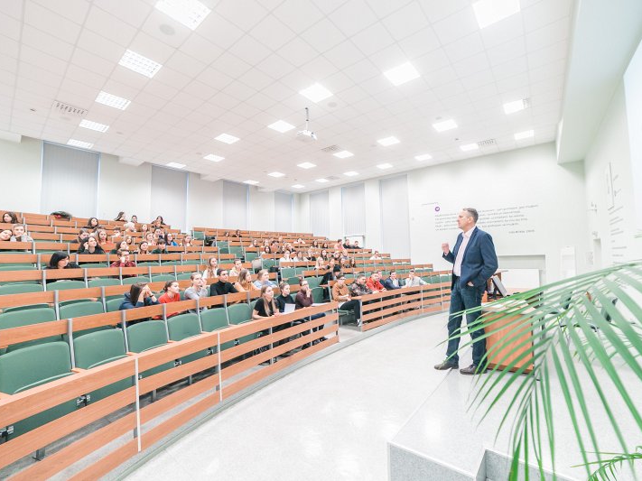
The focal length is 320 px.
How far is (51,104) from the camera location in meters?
5.96

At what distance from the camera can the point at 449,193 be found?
994 centimetres

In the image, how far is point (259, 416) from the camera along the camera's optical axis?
2491mm

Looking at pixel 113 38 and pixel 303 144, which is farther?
pixel 303 144

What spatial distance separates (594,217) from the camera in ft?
21.6

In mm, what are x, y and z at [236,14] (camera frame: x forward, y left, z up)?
(3990, 1042, 2783)

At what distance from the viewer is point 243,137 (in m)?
7.66

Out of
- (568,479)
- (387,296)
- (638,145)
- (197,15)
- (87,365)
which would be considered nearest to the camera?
(568,479)

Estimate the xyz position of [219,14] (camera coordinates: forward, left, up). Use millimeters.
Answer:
(3986, 1240, 2777)

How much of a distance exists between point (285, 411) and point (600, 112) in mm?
6240

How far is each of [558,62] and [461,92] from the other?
142 centimetres

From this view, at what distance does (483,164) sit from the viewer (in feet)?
30.6

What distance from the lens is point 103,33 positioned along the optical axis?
4258mm

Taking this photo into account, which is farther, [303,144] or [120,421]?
[303,144]

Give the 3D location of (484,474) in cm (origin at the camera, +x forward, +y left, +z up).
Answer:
(147, -75, -107)

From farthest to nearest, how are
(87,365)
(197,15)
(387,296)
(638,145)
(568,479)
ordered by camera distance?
(387,296) → (197,15) → (638,145) → (87,365) → (568,479)

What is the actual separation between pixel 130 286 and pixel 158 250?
273 centimetres

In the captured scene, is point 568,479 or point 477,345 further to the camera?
point 477,345

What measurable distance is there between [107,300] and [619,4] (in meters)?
5.83

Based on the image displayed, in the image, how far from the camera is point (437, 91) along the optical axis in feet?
18.9

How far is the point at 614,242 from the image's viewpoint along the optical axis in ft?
15.6

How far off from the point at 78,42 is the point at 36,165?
5325 mm

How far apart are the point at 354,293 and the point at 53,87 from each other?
610cm
